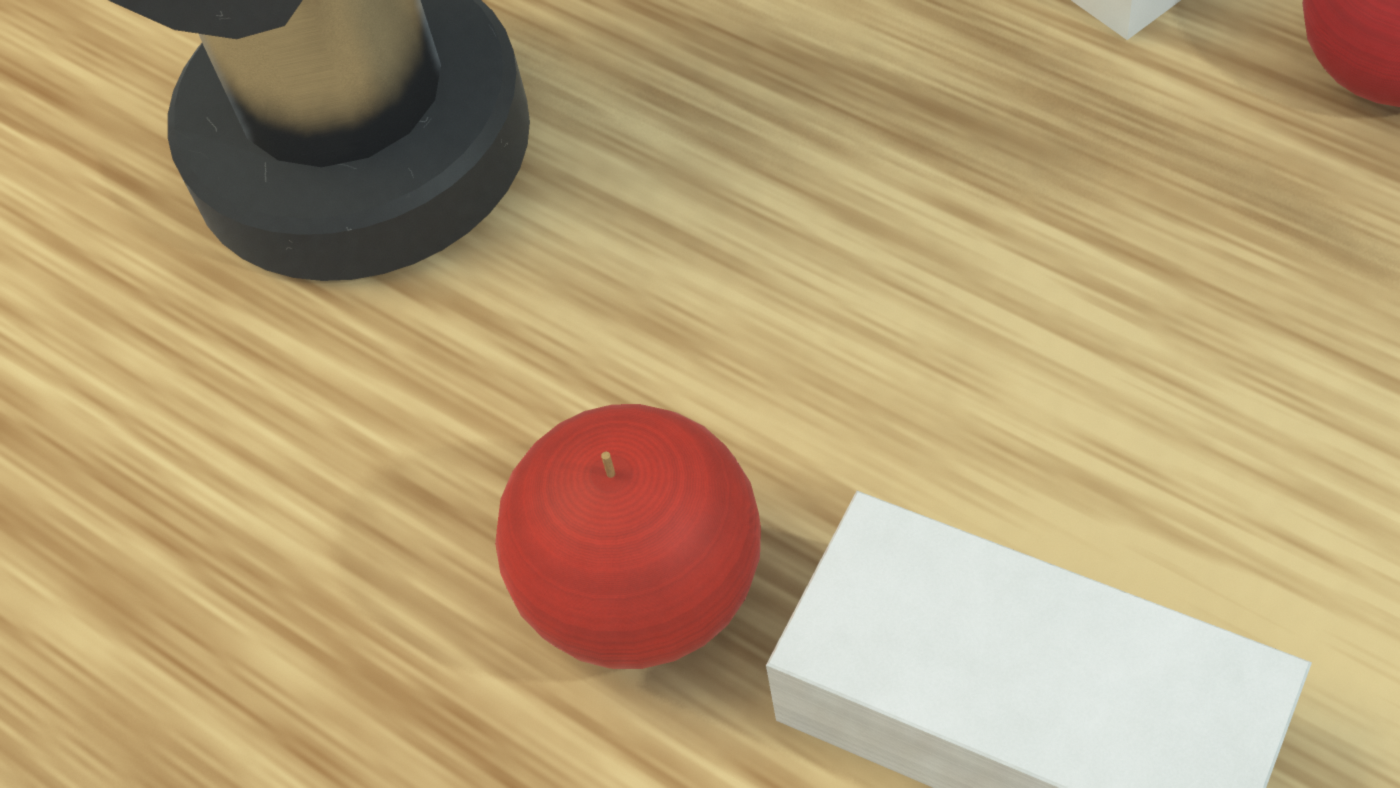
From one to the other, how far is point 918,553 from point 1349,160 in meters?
0.235

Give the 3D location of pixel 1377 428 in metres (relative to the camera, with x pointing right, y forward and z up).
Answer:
(0.215, 0.603, -0.011)

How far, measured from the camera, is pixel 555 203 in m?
0.689

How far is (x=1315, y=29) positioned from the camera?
2.137 feet

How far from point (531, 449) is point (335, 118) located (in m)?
0.157

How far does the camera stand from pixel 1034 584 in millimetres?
541

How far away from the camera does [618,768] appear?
568 mm

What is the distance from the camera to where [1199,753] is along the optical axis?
509 mm

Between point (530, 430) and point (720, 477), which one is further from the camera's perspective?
point (530, 430)

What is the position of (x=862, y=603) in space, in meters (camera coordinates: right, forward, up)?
(0.047, 0.544, -0.060)

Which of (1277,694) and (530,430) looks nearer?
(1277,694)

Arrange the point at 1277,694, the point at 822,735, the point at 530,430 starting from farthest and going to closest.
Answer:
the point at 530,430
the point at 822,735
the point at 1277,694

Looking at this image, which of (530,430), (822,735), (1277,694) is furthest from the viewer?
(530,430)

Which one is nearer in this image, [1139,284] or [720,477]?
[720,477]

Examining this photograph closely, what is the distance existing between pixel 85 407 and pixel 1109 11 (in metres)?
0.395

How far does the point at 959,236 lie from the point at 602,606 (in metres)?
0.208

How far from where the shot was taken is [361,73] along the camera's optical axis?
63.5 centimetres

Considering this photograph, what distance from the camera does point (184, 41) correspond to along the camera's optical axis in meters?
0.755

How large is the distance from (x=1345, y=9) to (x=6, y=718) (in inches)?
19.45

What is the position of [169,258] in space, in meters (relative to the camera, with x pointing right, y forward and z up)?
(-0.194, 0.695, 0.050)

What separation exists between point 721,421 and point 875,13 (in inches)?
7.46

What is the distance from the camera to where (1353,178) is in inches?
25.88

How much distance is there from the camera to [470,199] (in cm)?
67.1
